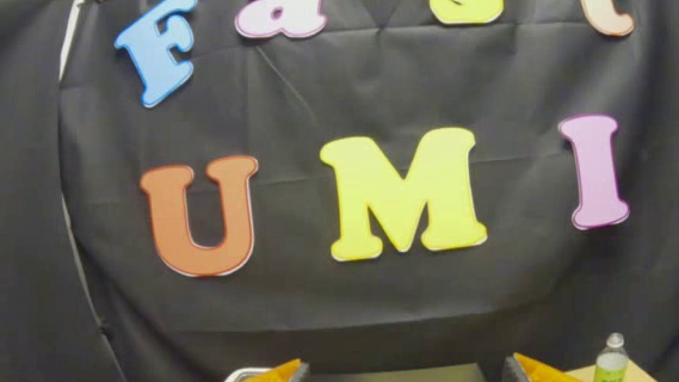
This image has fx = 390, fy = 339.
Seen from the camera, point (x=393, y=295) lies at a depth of 83.4 centimeters.
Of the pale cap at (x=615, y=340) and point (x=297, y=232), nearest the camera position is the pale cap at (x=615, y=340).
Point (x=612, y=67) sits 78.0 centimeters from the camera.
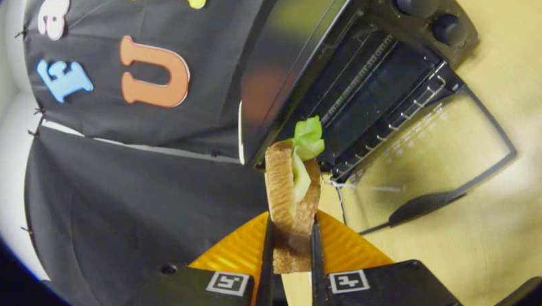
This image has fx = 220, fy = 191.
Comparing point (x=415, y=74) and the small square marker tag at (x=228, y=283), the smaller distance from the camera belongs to the small square marker tag at (x=228, y=283).
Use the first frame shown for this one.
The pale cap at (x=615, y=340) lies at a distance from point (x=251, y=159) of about 88.7 centimeters.
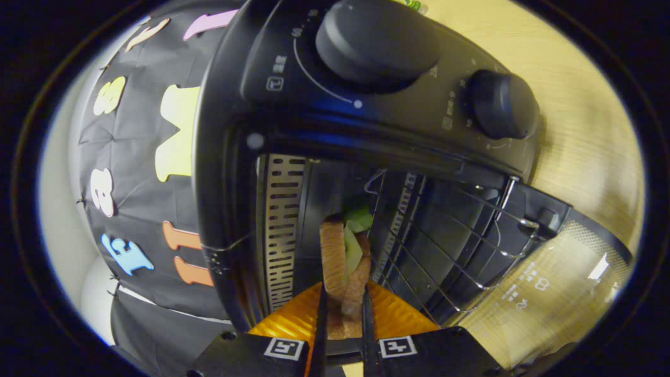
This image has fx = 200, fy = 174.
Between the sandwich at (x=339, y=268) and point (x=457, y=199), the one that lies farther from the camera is point (x=457, y=199).
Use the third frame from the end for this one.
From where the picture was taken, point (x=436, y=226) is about 83.4 centimeters away.
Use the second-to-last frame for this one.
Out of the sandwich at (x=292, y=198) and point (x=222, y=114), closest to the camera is the sandwich at (x=292, y=198).
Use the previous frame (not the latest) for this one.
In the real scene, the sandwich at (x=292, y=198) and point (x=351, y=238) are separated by 4.5 centimeters, point to point.
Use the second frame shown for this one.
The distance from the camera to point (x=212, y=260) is 8.8 centimeters.
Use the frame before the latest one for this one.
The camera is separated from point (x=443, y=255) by 18.2 centimeters.
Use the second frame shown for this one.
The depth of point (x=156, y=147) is 99.2 centimeters.
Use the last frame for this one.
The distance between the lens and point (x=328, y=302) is 10.3 centimeters.
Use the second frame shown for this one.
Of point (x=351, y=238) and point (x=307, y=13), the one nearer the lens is point (x=351, y=238).
